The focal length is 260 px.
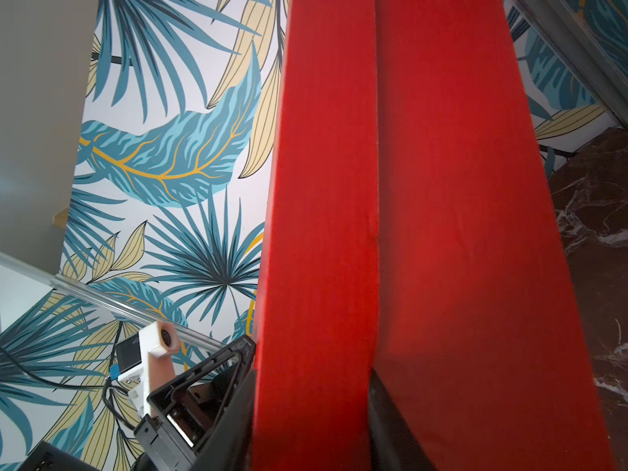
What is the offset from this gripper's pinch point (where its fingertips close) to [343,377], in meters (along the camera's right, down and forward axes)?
(0.009, -0.012, -0.020)

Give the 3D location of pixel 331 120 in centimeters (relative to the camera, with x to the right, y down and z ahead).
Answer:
(0.6, -3.9, 9.6)

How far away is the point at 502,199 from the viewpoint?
0.369 feet

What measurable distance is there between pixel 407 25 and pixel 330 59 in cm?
5.0

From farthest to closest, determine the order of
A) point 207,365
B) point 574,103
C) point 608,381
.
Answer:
point 574,103 → point 608,381 → point 207,365

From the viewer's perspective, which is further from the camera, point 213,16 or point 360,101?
point 213,16

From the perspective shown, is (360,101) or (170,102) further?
(170,102)

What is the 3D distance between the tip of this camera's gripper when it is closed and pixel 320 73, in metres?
0.11

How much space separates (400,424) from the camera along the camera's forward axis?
2.73 inches

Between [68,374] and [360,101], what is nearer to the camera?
[360,101]

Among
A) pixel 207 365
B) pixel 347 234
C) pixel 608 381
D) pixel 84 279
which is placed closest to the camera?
pixel 347 234

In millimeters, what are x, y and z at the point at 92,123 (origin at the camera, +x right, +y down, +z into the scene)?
(-514, -242, 599)

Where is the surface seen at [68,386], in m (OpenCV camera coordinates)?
(-0.674, 0.386, 0.718)

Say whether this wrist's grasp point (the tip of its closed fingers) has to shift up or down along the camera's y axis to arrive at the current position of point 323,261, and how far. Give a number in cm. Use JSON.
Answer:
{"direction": "up", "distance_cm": 4.2}

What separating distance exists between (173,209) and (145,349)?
1.760 ft

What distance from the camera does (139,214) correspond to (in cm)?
72.8

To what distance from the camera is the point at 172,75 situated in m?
0.54

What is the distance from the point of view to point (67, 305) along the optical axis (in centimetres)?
83.0

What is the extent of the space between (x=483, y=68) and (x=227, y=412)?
0.17 meters

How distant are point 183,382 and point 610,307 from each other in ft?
1.94

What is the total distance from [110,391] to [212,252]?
473mm

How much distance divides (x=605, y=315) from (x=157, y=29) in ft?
2.92

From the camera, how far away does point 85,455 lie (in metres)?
0.66

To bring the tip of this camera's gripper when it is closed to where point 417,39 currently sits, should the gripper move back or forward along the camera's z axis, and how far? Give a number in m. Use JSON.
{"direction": "forward", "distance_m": 0.026}

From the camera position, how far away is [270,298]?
0.08 metres

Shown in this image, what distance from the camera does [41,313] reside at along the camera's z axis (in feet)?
2.55

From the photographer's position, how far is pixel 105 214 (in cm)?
73.0
